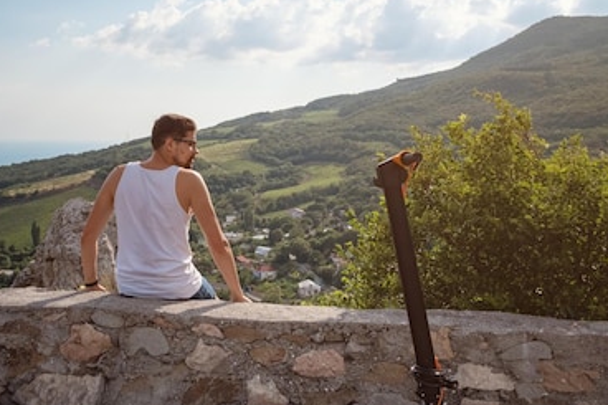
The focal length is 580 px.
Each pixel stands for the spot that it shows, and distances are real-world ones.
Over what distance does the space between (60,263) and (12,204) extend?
2860 inches

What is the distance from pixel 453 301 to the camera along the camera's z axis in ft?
14.2

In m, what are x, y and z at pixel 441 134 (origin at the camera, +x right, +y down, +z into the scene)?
(1.22, -0.61, 5.31)

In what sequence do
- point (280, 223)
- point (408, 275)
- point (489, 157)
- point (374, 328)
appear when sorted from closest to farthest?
point (408, 275), point (374, 328), point (489, 157), point (280, 223)

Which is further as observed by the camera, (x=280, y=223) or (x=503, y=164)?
(x=280, y=223)

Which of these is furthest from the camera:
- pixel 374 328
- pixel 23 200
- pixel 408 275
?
pixel 23 200

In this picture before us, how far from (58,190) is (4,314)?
242 feet

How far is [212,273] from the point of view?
38.2m

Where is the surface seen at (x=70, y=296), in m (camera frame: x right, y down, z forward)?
(-1.48, 0.60, 3.51)

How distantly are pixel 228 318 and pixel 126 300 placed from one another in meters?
0.70

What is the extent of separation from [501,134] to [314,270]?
33096 millimetres

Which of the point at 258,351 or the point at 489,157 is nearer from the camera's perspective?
the point at 258,351

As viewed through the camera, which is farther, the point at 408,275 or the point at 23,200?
the point at 23,200

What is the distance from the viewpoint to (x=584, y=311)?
383 centimetres

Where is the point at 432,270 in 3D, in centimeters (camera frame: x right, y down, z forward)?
(96, 52, 453)

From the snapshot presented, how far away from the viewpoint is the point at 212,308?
3374mm

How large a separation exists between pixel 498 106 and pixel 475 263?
1.30m

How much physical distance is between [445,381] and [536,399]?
2.58ft

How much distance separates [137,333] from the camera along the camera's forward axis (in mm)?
3290

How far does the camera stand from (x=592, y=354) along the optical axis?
123 inches

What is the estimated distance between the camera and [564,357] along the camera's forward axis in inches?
124

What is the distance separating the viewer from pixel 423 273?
454 centimetres

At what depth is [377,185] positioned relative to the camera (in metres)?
2.59
